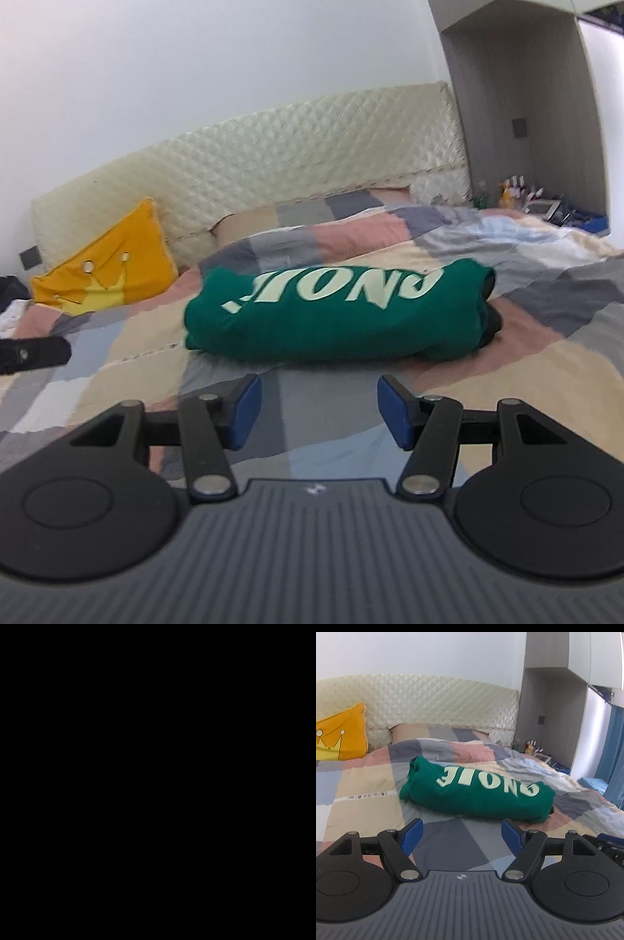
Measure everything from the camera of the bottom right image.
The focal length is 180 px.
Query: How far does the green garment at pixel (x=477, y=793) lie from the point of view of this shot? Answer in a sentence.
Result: Looking through the camera, the green garment at pixel (x=477, y=793) is about 51.1 cm away.
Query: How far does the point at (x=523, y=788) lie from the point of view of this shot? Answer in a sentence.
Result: Looking through the camera, the point at (x=523, y=788) is about 53.6 cm away.
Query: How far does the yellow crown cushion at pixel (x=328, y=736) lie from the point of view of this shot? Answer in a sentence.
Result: Looking through the camera, the yellow crown cushion at pixel (x=328, y=736) is about 78.0 cm away.
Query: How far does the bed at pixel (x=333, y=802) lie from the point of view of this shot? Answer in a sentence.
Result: Looking through the camera, the bed at pixel (x=333, y=802) is about 50.3 cm away.
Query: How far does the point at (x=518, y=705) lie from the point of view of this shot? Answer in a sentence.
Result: Looking through the camera, the point at (x=518, y=705) is about 145.8 cm away.
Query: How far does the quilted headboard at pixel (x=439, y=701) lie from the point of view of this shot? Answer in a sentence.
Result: Looking through the camera, the quilted headboard at pixel (x=439, y=701) is about 115.5 cm away.
